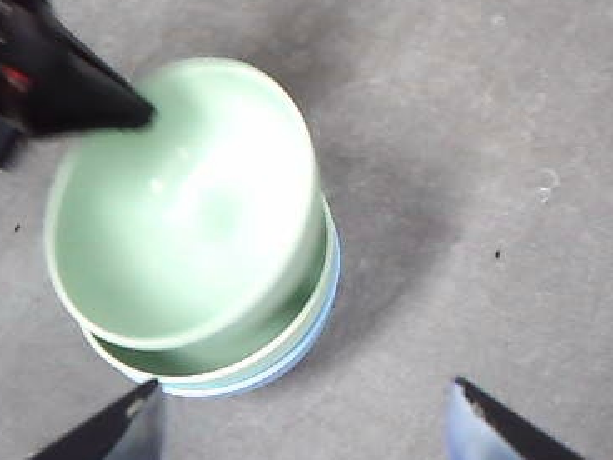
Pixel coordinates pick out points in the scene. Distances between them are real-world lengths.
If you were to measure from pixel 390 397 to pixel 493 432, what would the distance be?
29.2 cm

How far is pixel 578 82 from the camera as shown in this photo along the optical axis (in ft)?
1.495

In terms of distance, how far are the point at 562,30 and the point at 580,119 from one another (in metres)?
0.067

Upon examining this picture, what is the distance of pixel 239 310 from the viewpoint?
0.310 meters

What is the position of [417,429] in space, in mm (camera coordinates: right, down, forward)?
(57, 102, 383)

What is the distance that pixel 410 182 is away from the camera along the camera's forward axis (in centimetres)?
44.8

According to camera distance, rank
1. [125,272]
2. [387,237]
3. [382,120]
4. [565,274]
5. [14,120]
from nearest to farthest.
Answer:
1. [14,120]
2. [125,272]
3. [565,274]
4. [387,237]
5. [382,120]

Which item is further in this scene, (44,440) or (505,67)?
(505,67)

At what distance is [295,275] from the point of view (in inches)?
12.81

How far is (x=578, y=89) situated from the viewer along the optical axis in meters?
0.453

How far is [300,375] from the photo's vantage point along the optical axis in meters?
0.407

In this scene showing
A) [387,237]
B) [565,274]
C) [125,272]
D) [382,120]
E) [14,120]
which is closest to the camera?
[14,120]

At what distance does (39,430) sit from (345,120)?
258mm

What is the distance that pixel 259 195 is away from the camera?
0.369 meters

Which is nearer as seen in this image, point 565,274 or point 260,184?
point 260,184

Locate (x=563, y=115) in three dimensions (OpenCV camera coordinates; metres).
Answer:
(0.152, -0.067, 0.447)

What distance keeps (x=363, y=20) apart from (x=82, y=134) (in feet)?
0.774

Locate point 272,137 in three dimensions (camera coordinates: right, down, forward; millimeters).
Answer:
(-16, -43, 352)

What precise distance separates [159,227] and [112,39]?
22.6 cm

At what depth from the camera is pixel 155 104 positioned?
36.3 centimetres

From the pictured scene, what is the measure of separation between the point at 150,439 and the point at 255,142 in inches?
10.09

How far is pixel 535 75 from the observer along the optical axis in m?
0.463

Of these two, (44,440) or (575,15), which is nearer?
(44,440)
